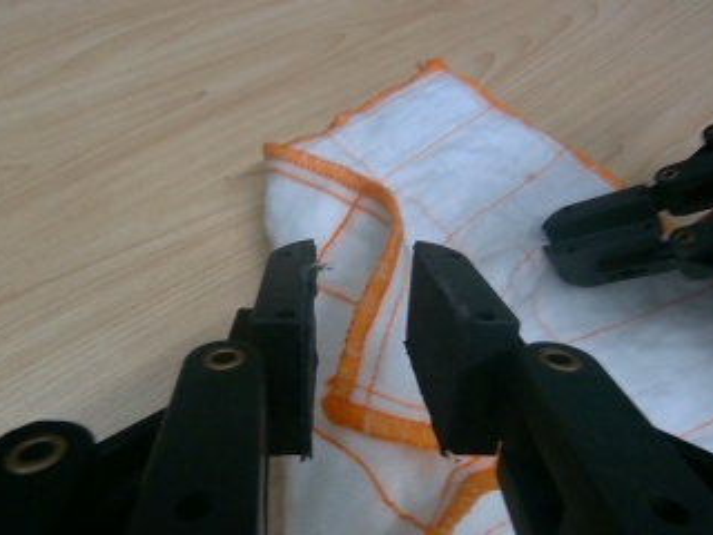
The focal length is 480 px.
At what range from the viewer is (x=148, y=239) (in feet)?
0.622

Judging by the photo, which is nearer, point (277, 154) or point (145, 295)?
point (145, 295)

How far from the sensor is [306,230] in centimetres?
20.1

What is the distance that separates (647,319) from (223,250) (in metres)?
0.177

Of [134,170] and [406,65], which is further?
[406,65]

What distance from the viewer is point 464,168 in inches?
9.49

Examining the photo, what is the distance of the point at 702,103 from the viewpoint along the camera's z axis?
30.6cm

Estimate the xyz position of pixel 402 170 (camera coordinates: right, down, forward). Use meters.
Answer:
(0.021, -0.046, 0.233)

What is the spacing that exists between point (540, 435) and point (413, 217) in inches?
6.29

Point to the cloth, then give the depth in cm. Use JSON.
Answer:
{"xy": [471, 157], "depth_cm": 24.6}

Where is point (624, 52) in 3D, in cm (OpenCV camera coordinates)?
(17.3, -14.0, 32.7)

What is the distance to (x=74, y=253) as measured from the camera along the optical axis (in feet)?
0.594

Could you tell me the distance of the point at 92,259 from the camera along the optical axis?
0.181 meters

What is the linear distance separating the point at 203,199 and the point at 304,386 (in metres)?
0.147

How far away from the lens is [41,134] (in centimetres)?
21.1

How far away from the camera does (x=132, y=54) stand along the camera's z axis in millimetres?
251

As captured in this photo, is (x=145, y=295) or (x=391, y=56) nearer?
(x=145, y=295)

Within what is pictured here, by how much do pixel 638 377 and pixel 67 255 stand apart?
226 mm
